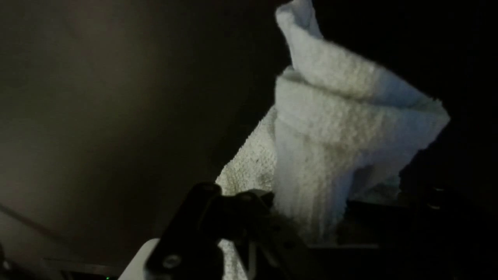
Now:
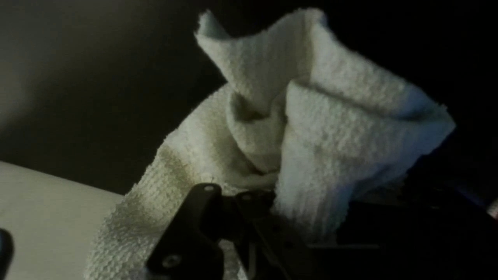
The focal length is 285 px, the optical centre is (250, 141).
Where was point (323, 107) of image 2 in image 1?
moved
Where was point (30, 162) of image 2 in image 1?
hidden
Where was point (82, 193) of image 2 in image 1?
hidden
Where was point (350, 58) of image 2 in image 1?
moved
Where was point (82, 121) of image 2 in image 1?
hidden
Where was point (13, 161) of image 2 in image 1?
hidden
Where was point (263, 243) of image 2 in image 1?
on the gripper
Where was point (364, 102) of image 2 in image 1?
moved
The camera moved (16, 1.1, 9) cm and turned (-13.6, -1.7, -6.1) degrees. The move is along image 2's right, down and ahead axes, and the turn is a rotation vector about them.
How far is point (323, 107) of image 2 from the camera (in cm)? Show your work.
Same point in image 1: it moved, so can't triangulate
Depth by eye ≈ 10.9 cm
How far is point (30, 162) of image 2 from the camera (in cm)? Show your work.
Same point in image 1: hidden, so can't triangulate
Depth by eye ≈ 27.8 cm
